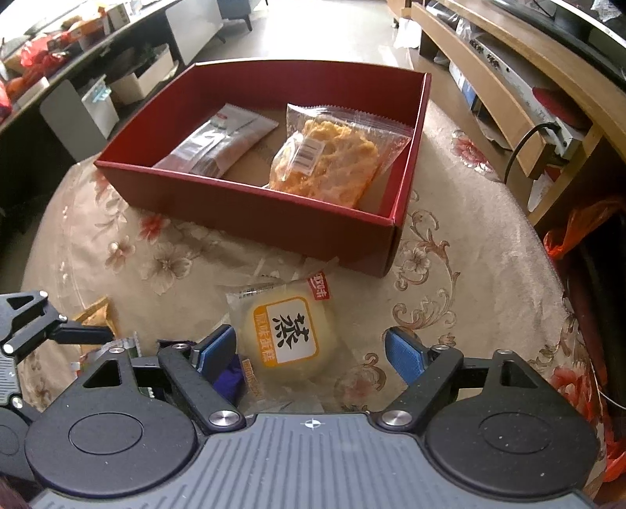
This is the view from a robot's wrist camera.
> Less than 20 cm from the camera: is that where the point at (x=310, y=201) is? Return a boolean.
True
> Compared with the round table at (x=430, y=297), is the point at (x=442, y=382) closer to the camera? Return a boolean.
True
> Is the point at (x=498, y=256) more remote from the camera than the point at (x=76, y=265)? Return a boolean.
False
> How much is the distance from the round table at (x=430, y=297) to the point at (x=442, y=382) in centimeters? Number only.
13.2
> Could you tell me how far apart the point at (x=311, y=235) and the red box at (x=274, y=231) really are in centimeters? Number only.
3.0
> please estimate depth for the red box at (x=274, y=231)
Answer in centimeters. Number only.
19.8
> What distance separates the point at (x=444, y=334) from the camera in centimeters? Number only.
18.1
> Please tell me whether the point at (x=205, y=289) or the point at (x=311, y=235) is farther from the camera.
point at (x=205, y=289)
